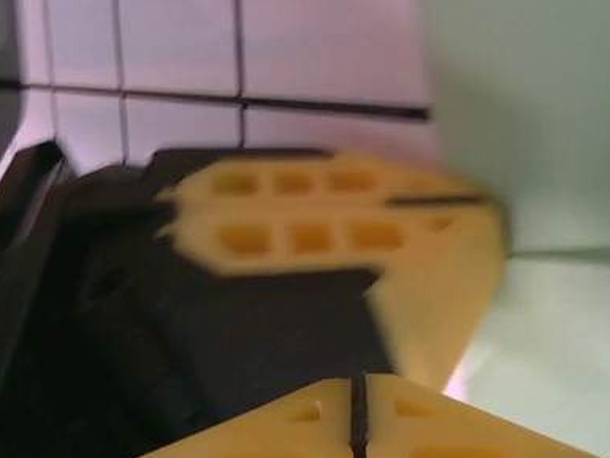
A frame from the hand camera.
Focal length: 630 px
Input: Measured from the camera, is the surface at (114, 76) farther than the surface at (320, 111)? Write 1 for yes and 0 for no.
Output: 1
Input: Please tell me the depth of the surface at (442, 179) as seen from the camera.
Output: ~0.131 meters
Input: depth of the surface at (127, 362)
Output: ~0.106 meters
Input: Measure how far the surface at (127, 362) and the surface at (189, 300) are from each other.
Output: ~0.018 meters
Input: Is the surface at (189, 300) less than 0.05 meters from the camera? Write 1 for yes and 0 for no.
Output: 0
